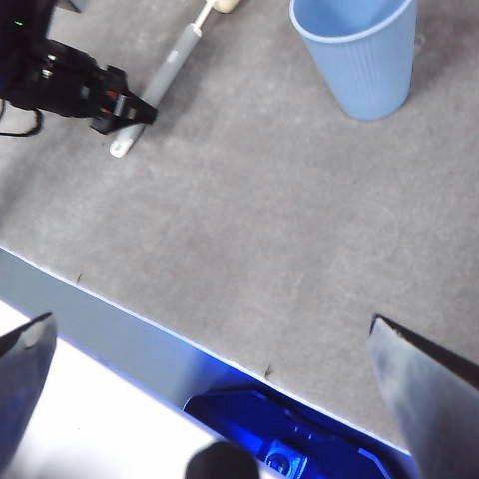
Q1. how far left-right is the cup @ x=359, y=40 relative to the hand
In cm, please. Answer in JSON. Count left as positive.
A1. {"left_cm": -8.9}

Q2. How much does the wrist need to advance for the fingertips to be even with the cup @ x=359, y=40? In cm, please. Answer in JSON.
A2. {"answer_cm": 18.9}

